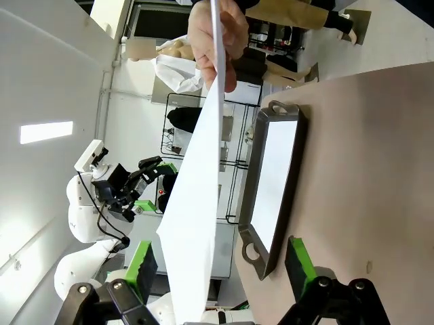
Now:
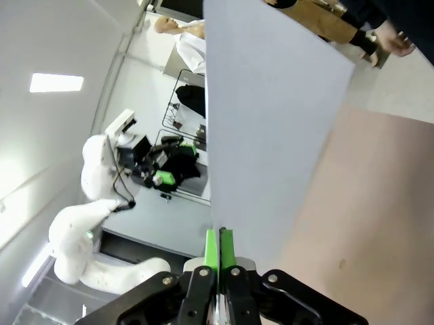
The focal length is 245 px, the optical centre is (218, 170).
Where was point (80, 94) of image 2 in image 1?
[72, 138]
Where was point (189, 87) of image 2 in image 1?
[180, 110]
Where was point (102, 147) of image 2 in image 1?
[77, 185]
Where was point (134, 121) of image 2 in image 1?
[106, 151]
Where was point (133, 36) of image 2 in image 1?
[114, 70]
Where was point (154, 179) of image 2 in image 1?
[133, 210]
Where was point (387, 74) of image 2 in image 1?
[370, 47]
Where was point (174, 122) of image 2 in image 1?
[172, 147]
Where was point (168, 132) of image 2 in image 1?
[167, 158]
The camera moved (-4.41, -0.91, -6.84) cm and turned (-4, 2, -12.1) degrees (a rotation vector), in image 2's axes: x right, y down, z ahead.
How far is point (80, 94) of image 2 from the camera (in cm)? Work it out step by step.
Same point in image 1: (72, 138)
Lens distortion: too large to triangulate
Depth by eye ~ 300.6 cm
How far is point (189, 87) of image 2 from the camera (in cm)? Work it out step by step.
Same point in image 1: (180, 110)
Lens distortion: small
Without the rotation = (180, 110) rotated by (4, -2, 12.1) degrees = (186, 83)
Shift in y = 83 - 87 = -4 px, too small to triangulate
Depth by eye ~ 391.1 cm
